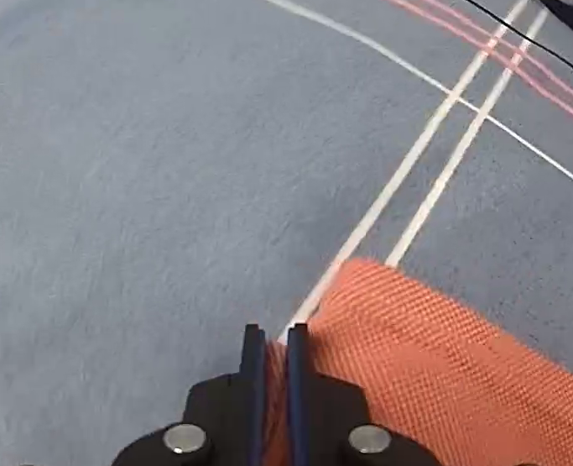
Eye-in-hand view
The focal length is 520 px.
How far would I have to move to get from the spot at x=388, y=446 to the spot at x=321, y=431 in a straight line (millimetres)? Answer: Looks like 13 millimeters.
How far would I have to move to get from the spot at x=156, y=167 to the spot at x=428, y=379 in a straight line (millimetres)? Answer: Looks like 96 millimeters.
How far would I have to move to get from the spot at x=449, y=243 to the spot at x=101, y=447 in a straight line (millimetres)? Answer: Looks like 114 millimeters.
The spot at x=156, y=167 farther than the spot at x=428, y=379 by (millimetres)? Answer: Depth difference is 28 millimeters.
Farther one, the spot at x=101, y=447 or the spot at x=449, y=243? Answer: Farther: the spot at x=449, y=243
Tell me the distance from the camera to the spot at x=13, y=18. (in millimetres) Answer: 177 millimeters.
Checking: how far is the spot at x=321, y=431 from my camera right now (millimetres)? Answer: Somewhere near 86 millimeters.
